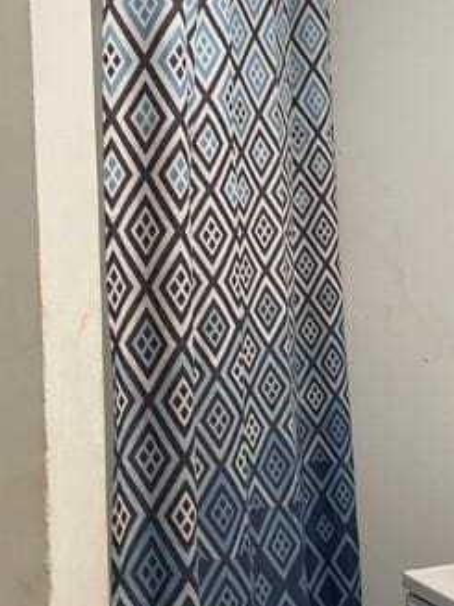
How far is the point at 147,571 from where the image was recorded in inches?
47.4

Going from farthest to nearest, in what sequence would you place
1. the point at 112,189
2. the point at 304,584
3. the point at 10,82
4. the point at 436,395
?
the point at 436,395
the point at 304,584
the point at 112,189
the point at 10,82

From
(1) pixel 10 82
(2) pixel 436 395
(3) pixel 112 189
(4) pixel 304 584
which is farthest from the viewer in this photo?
(2) pixel 436 395

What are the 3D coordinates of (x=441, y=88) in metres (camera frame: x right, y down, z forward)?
(0.43, -0.43, 2.03)

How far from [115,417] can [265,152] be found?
567 mm

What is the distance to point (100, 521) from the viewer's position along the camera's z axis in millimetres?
868

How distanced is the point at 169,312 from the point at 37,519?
0.45 meters

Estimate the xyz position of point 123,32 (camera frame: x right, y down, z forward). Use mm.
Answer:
(-121, -315, 1172)

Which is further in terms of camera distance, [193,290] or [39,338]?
[193,290]

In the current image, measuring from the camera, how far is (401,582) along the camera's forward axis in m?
2.09

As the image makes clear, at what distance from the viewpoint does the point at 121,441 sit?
1190 millimetres

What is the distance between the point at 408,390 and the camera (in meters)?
2.08

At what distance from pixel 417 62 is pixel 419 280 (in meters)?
0.44

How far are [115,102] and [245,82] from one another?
38cm

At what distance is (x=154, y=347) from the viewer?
1208 mm

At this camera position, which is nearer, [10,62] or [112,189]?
[10,62]

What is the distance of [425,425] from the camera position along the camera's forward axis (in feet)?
6.80

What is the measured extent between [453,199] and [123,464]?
3.60ft

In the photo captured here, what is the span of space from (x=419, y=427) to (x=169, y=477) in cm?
98

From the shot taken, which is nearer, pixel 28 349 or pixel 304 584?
pixel 28 349

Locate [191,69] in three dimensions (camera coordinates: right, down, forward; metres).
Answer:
(-0.04, -0.29, 1.27)

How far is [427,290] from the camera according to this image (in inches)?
81.1

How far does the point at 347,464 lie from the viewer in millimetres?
1919
